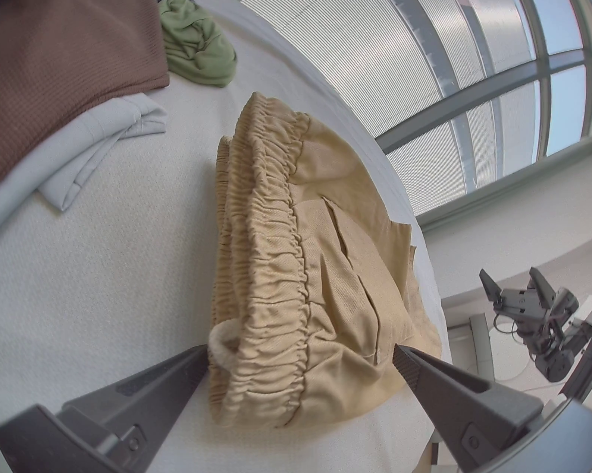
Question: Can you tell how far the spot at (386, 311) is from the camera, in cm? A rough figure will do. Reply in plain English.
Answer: The spot at (386, 311) is at a depth of 11 cm.

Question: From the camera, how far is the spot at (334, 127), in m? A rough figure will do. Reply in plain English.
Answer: The estimated depth of the spot at (334, 127) from the camera is 0.38 m.

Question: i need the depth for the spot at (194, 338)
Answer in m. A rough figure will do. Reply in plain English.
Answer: The estimated depth of the spot at (194, 338) from the camera is 0.07 m.

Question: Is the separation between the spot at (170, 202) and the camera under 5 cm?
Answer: no

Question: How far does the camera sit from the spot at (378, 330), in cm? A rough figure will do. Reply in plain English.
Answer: The spot at (378, 330) sits 9 cm from the camera.

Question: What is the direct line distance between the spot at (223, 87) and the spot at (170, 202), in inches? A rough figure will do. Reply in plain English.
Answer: distance from the spot at (223, 87) to the spot at (170, 202) is roughly 6 in

